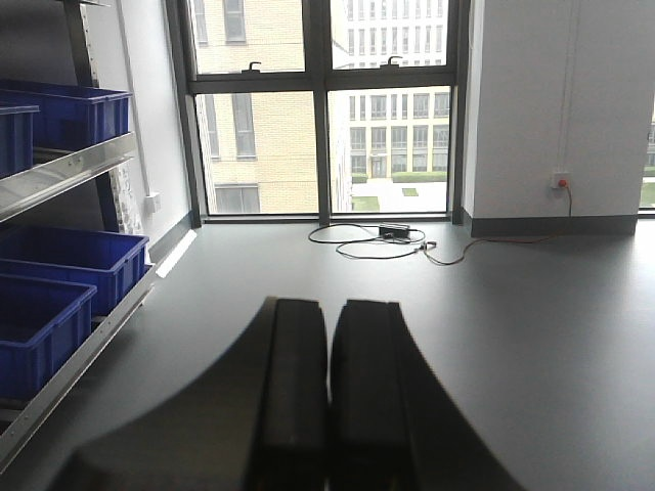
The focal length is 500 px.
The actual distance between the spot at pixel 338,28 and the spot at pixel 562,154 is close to 139 cm.
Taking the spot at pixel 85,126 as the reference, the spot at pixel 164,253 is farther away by 102 cm.
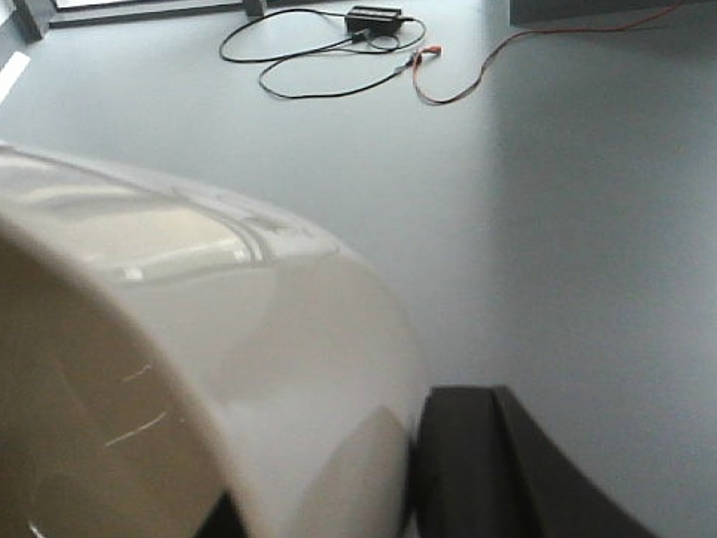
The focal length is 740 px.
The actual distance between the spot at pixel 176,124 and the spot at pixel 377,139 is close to 60 cm.
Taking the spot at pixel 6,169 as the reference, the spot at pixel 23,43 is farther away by 246 cm.
